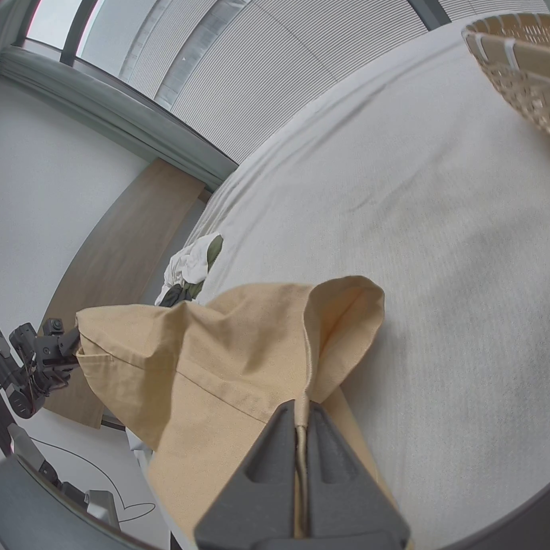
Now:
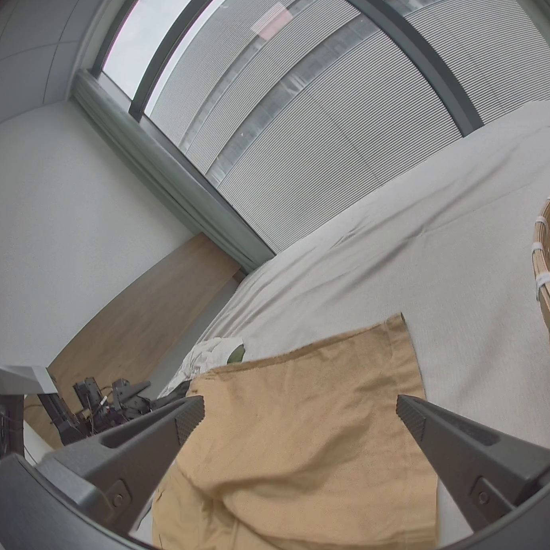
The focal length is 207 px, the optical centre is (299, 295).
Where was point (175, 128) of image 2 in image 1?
[112, 60]
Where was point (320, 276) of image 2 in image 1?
[288, 152]
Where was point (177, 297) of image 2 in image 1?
[146, 226]
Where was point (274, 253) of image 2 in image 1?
[238, 164]
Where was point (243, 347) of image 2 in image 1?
[220, 236]
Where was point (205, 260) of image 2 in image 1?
[167, 184]
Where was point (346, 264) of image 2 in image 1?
[313, 133]
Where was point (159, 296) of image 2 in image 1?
[127, 230]
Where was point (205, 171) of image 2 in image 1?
[153, 95]
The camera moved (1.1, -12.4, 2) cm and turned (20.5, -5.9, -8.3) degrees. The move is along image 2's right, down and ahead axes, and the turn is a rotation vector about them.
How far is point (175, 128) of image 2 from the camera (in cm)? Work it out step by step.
In image 1: (112, 60)
Lens distortion: too large to triangulate
Depth by eye ≈ 104.8 cm
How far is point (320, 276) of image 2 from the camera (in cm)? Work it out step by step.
In image 1: (288, 152)
Lens distortion: too large to triangulate
Depth by eye ≈ 53.0 cm
